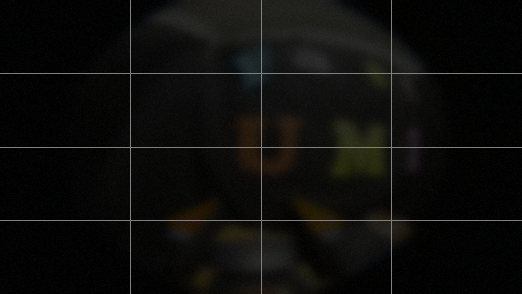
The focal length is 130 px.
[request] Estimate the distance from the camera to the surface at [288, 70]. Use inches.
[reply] About 23.2 inches.
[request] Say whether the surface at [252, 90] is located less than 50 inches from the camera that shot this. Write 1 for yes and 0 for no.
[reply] 1
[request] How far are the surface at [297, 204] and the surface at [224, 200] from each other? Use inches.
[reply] About 24.7 inches.
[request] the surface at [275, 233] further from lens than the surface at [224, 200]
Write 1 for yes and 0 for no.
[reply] 0
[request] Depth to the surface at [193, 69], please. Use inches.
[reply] About 22.1 inches.
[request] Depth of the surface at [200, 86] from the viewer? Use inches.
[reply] About 25.1 inches.
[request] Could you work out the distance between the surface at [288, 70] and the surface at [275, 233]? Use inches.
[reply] About 38.9 inches.
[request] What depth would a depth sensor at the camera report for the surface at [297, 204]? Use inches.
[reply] About 4.5 inches.
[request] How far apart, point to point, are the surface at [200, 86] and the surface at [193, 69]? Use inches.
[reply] About 5.5 inches.
